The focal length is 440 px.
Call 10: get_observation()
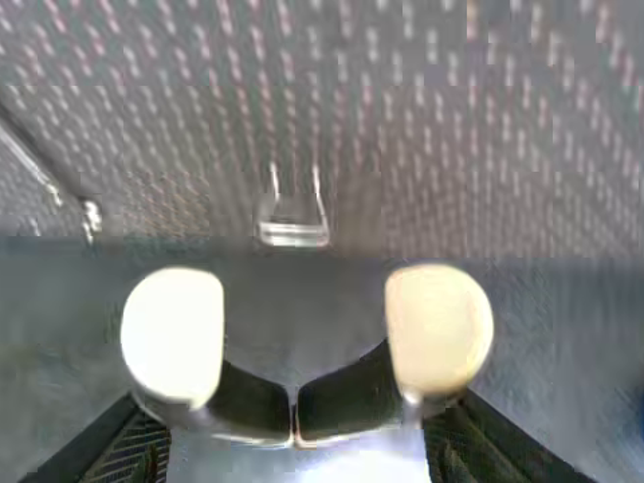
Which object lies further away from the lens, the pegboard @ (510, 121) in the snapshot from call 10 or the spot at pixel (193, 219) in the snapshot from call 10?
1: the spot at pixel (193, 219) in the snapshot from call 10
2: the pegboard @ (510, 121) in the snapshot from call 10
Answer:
1
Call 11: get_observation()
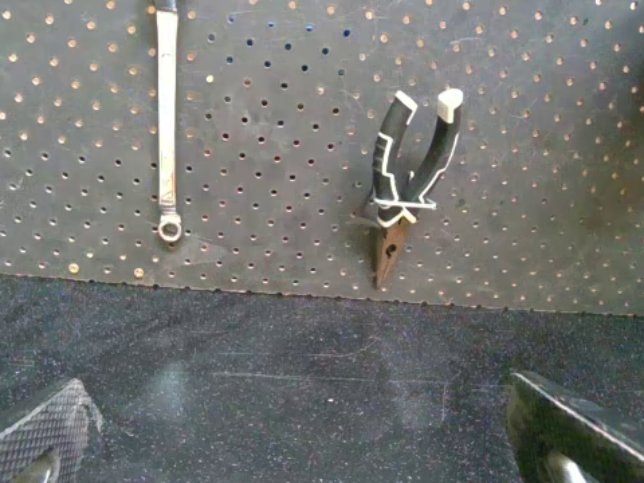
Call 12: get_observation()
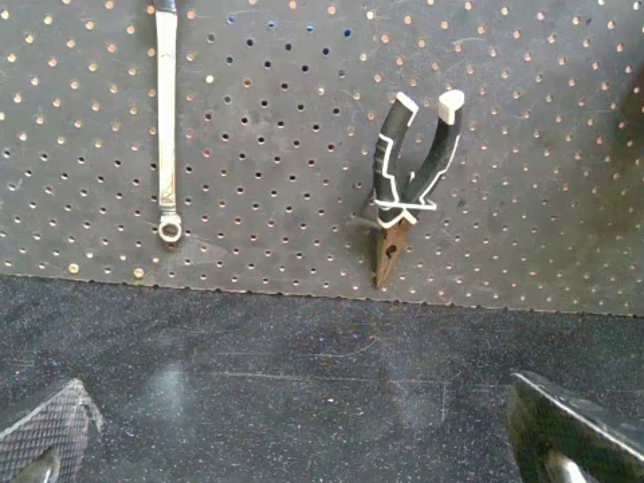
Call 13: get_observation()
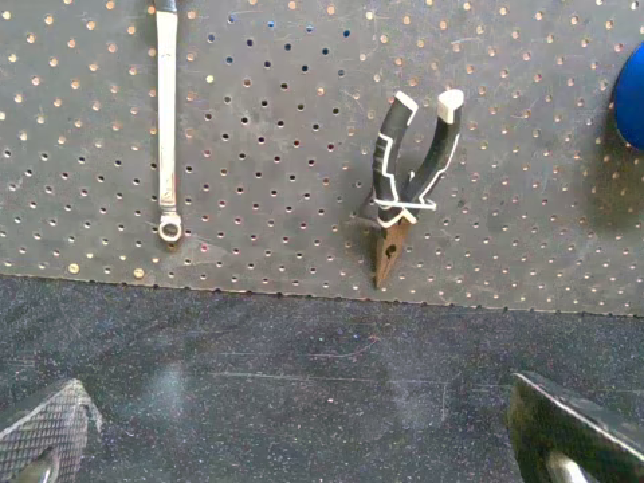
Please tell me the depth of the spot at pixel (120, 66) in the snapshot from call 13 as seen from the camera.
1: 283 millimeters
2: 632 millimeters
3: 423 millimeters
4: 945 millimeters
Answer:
1
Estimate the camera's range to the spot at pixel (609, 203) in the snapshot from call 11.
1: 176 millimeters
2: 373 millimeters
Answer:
2
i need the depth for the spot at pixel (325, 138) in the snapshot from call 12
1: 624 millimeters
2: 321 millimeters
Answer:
2
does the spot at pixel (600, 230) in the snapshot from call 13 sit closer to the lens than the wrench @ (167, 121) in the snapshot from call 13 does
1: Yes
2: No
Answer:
2
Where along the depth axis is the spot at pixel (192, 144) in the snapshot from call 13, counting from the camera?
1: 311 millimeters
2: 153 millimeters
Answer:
1
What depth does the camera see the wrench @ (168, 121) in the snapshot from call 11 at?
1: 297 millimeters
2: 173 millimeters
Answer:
1
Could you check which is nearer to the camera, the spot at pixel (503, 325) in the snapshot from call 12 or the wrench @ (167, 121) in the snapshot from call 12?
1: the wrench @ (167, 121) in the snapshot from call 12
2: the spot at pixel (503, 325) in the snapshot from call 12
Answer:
1
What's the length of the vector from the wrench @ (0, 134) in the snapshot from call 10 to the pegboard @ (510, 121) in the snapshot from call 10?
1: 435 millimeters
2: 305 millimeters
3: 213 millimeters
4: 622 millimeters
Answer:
2
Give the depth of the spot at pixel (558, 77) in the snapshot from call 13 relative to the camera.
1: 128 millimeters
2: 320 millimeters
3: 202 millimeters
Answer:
2
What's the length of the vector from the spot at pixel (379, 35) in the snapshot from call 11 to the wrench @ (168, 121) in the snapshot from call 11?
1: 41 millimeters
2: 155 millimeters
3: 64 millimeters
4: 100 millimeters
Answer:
2
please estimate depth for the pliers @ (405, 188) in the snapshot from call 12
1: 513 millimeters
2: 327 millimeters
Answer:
2
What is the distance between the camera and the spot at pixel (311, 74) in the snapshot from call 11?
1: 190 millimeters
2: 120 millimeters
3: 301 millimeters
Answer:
3
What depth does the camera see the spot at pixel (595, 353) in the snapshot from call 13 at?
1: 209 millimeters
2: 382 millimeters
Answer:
2
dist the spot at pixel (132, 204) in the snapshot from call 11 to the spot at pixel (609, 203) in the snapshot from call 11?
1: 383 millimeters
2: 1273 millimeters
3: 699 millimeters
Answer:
1
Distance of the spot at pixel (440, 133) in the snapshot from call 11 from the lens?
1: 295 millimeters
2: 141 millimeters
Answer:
1
